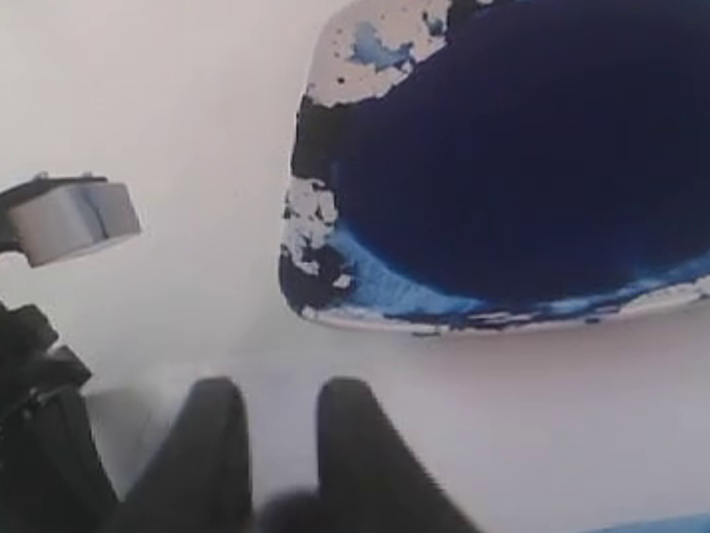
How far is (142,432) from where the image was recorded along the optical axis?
1.348 ft

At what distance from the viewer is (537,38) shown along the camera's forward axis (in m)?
0.494

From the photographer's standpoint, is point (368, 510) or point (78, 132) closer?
point (368, 510)

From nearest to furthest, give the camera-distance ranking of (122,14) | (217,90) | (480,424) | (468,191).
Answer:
(480,424), (468,191), (217,90), (122,14)

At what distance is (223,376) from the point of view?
416 mm

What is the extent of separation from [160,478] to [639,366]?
289 millimetres

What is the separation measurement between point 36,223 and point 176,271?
0.489 ft

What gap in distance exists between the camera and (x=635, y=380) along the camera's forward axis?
0.355 metres

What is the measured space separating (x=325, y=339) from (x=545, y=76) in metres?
0.170

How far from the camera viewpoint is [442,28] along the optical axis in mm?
520

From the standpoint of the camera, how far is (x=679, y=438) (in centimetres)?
33.7

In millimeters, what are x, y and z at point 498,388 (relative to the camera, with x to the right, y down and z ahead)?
(52, 44, 370)

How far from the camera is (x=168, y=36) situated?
63.4 cm

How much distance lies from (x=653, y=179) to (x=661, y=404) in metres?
0.103

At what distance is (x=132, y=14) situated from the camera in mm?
674

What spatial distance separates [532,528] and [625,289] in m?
0.095

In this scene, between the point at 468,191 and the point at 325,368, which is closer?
the point at 325,368

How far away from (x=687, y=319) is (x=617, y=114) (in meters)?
0.114

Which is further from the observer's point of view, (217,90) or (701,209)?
(217,90)

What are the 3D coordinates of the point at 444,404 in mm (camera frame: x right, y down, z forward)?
(33, 51, 373)

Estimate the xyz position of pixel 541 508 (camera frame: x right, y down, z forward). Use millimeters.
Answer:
(60, 78, 335)

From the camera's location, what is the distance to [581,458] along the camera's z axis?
0.342 meters

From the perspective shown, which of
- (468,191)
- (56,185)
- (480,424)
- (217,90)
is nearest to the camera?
(56,185)
